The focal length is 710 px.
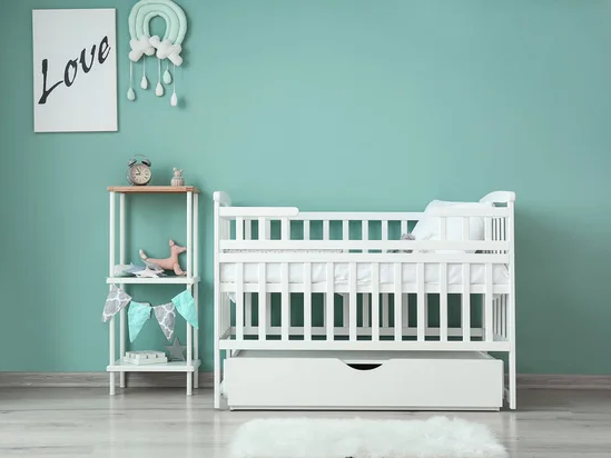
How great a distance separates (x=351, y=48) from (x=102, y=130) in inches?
46.2

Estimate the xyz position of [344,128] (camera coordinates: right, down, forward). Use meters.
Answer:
(0.18, -0.45, 3.20)

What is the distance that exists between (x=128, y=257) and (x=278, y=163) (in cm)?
80

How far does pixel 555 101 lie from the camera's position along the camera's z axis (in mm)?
3151

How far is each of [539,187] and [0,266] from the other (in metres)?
2.44

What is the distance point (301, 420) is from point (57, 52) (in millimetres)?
1980

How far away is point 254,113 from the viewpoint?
3.21 meters

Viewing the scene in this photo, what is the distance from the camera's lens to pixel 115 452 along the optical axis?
6.88 ft

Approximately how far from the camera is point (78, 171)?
10.6ft

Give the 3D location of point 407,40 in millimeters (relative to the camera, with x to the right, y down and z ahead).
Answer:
(458, -844, 3182)

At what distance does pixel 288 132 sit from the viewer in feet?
10.5

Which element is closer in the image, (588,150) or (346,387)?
(346,387)

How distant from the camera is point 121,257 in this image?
3.17 m

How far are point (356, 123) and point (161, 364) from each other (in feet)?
4.43

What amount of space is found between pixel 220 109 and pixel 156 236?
0.64 metres

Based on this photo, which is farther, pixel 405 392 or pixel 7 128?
pixel 7 128

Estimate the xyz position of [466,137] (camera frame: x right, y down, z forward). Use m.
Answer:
(0.72, -0.41, 3.18)

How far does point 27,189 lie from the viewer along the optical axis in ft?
10.6

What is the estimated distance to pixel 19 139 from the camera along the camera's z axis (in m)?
3.23

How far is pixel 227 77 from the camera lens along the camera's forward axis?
10.5ft
